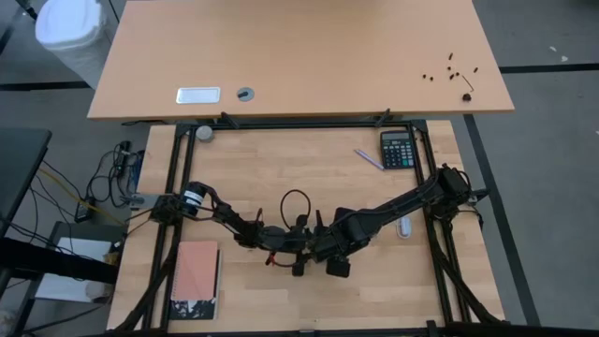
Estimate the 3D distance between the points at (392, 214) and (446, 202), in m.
0.129
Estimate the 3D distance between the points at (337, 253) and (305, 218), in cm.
25.1
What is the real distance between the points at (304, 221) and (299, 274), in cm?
16.0
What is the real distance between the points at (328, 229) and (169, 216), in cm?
47.5
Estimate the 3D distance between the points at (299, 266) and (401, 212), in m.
0.380
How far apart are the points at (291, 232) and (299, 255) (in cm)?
8.0
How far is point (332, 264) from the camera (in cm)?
78.9
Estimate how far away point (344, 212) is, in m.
0.844
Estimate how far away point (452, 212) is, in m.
0.896
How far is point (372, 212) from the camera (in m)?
0.656
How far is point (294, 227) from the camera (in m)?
0.882
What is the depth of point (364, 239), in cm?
64.8
